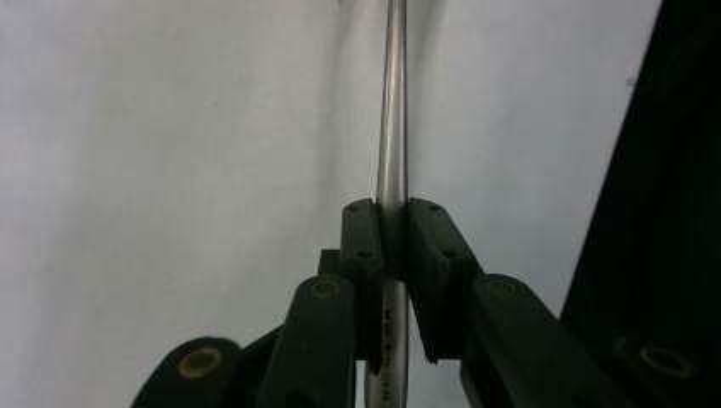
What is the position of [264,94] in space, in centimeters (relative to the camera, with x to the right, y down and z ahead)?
(-3.5, -4.0, 13.3)

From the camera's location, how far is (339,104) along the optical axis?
134 mm

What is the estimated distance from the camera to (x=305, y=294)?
66 mm

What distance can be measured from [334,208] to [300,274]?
0.091ft

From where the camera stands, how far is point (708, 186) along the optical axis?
163 millimetres

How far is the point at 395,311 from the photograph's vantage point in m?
0.094

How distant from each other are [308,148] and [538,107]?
86 millimetres

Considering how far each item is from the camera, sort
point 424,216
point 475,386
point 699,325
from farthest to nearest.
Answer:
1. point 699,325
2. point 424,216
3. point 475,386

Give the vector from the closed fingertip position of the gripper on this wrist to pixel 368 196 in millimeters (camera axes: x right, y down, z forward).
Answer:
(-7, -10, 23)

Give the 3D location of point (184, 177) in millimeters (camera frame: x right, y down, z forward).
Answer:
(-64, -10, 135)

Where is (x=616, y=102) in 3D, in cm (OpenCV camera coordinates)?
(9.5, -3.8, 13.5)

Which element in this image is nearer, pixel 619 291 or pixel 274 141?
pixel 274 141

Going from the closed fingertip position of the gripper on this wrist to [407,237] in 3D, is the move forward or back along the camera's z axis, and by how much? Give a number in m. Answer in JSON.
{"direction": "back", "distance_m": 0.019}

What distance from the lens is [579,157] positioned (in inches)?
5.37

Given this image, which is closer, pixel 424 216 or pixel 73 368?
pixel 424 216

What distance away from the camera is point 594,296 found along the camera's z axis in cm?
18.4

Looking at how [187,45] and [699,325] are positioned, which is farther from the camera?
[699,325]

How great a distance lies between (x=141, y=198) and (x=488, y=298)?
126 mm

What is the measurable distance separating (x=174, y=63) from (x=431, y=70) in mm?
93

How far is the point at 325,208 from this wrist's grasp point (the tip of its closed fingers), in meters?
0.032

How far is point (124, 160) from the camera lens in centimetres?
13.4

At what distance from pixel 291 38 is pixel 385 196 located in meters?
0.076

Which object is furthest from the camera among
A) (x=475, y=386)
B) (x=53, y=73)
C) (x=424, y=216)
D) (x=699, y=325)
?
(x=699, y=325)

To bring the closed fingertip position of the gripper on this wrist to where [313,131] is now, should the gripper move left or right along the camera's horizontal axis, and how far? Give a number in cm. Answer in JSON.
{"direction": "left", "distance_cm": 2.7}

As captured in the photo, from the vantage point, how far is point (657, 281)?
0.176m

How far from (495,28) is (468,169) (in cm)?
5.2

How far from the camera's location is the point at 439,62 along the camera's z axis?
13.4 cm
